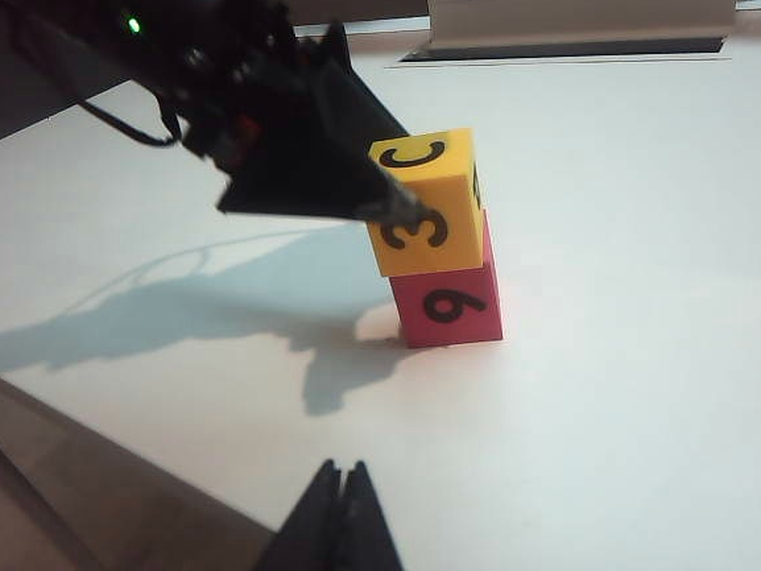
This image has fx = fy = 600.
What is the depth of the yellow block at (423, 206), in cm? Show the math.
Actual size ≈ 6.6 cm
Opposite edges: (415, 137), (431, 272)
Apparent size = √((431 − 415)² + (272 − 137)²) = 136 px
Depth = focal length × actual size / apparent size = 600 × 6.6 / 136 = 29.1 cm
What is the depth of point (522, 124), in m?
0.53
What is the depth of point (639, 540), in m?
0.21
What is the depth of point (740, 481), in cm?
22.3
